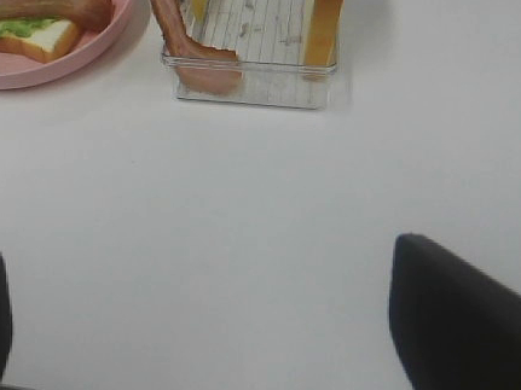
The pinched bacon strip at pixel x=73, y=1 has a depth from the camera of 53.4 cm.
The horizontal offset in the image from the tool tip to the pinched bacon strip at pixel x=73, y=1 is 9.4 cm left.
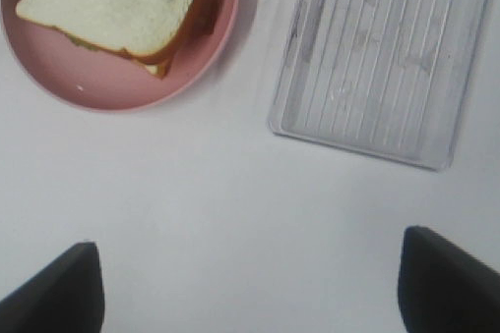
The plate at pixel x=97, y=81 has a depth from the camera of 42.5 cm.
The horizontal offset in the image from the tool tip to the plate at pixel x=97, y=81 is 11.7 cm left.
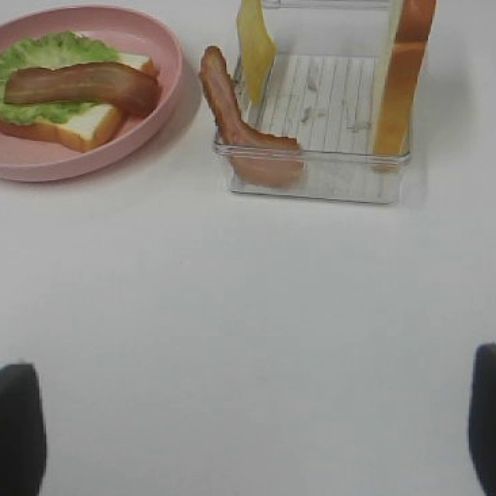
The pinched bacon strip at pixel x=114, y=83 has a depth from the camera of 53.5 cm.
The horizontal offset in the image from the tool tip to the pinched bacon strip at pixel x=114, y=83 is 9.4 cm left.
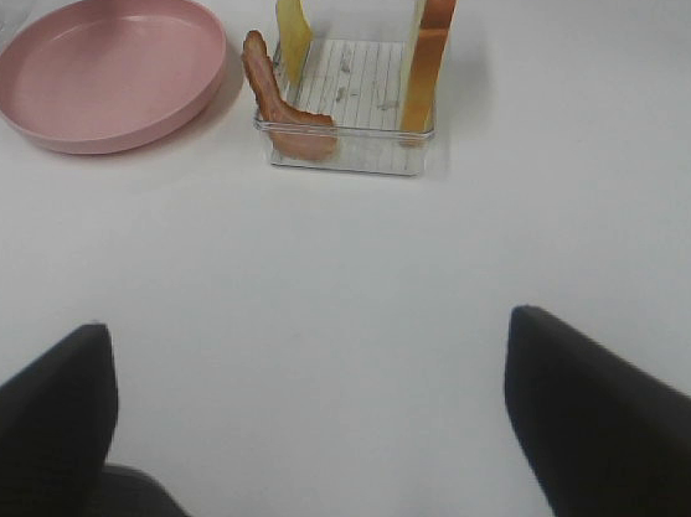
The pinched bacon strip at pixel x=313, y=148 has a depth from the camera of 46.6 cm.
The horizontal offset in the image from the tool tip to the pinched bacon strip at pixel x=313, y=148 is 1.7 cm right.
